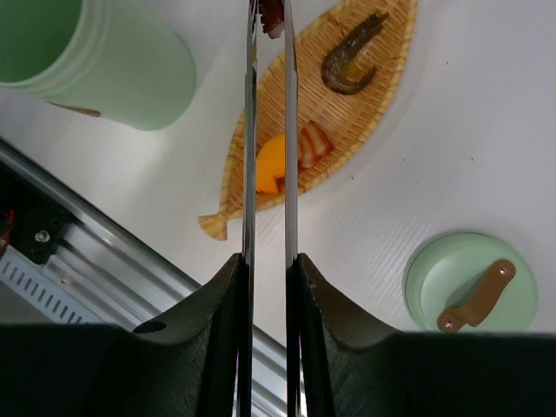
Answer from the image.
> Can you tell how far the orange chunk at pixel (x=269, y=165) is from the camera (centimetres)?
Approximately 30.3 centimetres.
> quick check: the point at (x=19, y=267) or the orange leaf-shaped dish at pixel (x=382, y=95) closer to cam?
The orange leaf-shaped dish at pixel (x=382, y=95).
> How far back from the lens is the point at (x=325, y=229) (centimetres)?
Approximately 33.2 centimetres.
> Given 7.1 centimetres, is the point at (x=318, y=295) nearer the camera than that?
No.
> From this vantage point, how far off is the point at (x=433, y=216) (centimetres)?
Approximately 31.5 centimetres.
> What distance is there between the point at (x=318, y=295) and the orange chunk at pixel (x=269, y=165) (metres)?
Approximately 0.217 metres.
